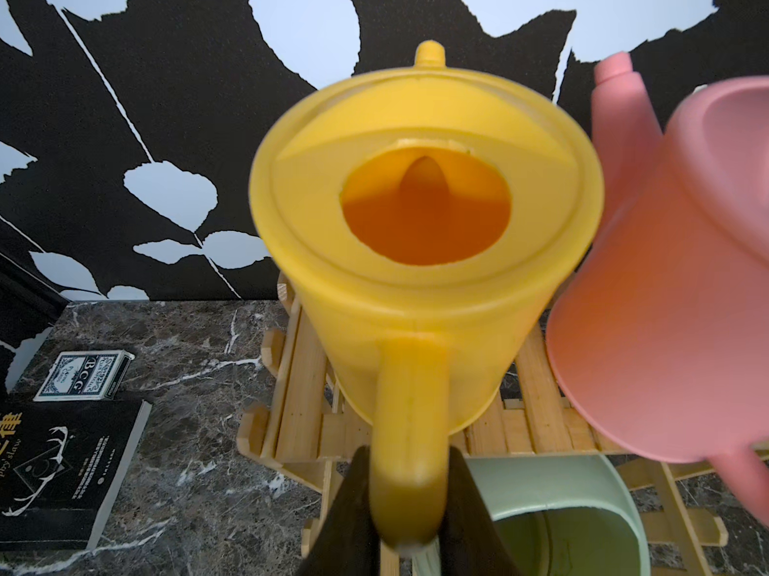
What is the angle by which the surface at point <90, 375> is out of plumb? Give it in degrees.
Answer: 88 deg
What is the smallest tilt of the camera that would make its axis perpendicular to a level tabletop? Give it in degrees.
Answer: 35 deg
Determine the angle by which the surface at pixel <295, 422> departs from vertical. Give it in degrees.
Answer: 87 deg
